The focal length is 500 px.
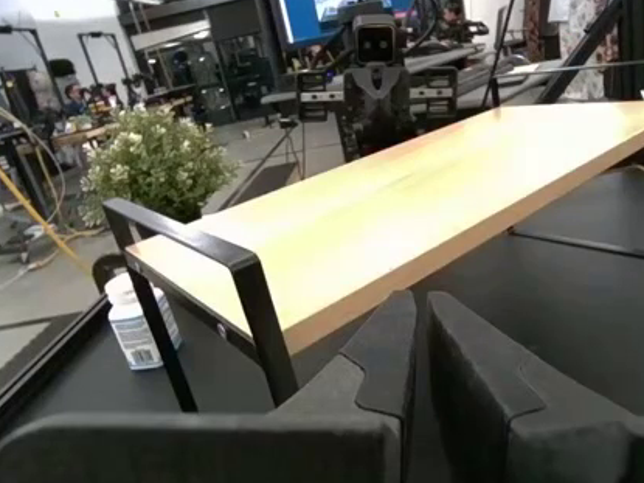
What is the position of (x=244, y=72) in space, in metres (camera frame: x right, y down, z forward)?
(-0.719, -1.595, 4.785)

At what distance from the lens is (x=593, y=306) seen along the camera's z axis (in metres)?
0.403

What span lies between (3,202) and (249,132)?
2.127m

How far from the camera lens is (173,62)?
15.395ft

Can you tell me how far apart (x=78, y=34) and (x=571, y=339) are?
5.054 m

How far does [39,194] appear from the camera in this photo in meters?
4.232

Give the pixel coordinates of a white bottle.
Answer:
[135, 320]

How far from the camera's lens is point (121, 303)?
47.4 centimetres

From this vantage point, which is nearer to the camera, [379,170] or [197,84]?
[379,170]

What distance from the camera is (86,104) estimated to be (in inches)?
180.72

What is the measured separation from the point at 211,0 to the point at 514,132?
189.43 inches

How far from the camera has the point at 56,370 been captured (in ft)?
1.717

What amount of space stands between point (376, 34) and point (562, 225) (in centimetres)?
30.5

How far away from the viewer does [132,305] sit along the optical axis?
1.550 feet

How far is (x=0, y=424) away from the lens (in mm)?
451

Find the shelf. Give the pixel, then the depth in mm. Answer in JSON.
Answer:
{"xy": [458, 196], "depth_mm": 293}

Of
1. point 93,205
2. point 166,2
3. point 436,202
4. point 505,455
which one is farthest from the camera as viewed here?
point 166,2

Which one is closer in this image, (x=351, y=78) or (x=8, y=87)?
(x=351, y=78)

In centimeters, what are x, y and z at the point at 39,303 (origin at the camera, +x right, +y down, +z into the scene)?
(-167.8, 37.0, 316.1)
